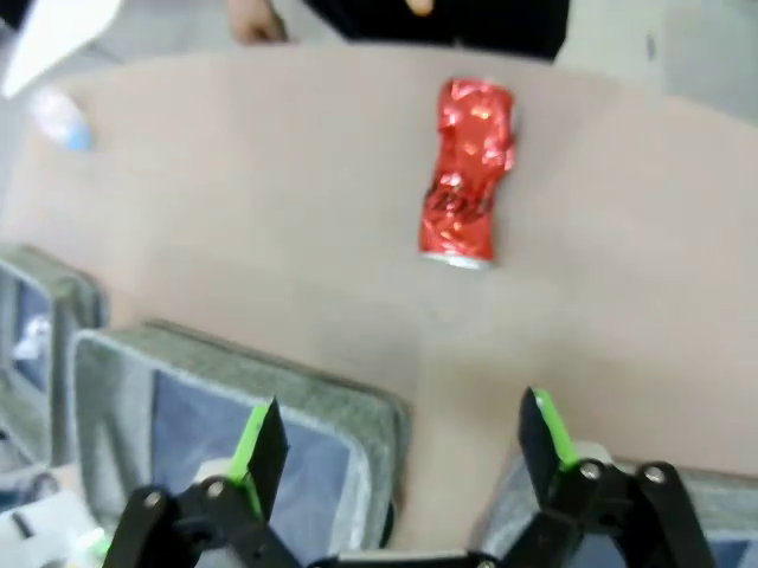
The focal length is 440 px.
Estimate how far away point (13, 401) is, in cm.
45.7
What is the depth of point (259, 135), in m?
0.358
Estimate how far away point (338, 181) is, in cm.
33.3
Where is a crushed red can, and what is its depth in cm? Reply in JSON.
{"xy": [477, 109], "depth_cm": 25.8}
